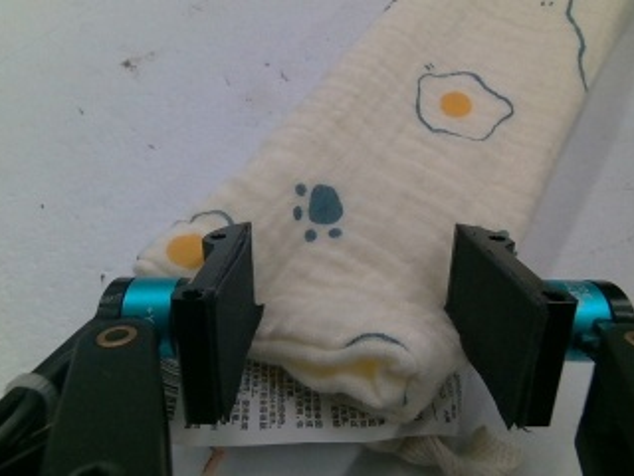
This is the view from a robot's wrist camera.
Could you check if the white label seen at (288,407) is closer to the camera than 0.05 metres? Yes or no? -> no
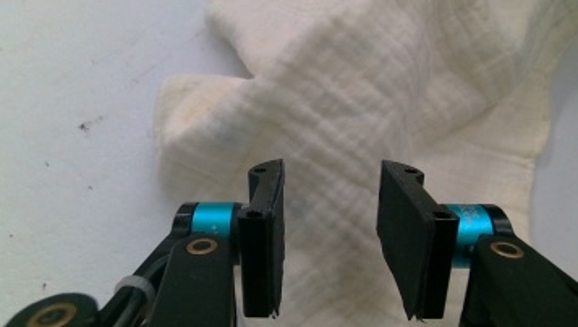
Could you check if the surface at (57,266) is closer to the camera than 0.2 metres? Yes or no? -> yes
